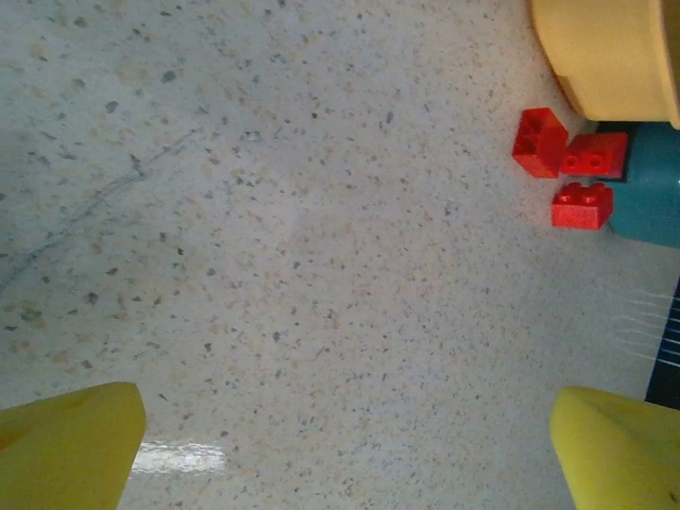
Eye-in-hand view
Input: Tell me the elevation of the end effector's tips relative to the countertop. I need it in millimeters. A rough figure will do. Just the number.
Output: 67
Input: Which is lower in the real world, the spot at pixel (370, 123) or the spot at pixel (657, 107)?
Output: spot at pixel (370, 123)
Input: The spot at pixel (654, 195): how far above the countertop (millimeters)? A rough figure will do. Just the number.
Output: 49
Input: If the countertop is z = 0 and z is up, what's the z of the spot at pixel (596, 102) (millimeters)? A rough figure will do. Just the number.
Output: 25
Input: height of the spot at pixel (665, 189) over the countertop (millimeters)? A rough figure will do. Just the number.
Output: 56
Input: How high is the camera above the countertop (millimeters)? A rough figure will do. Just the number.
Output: 130
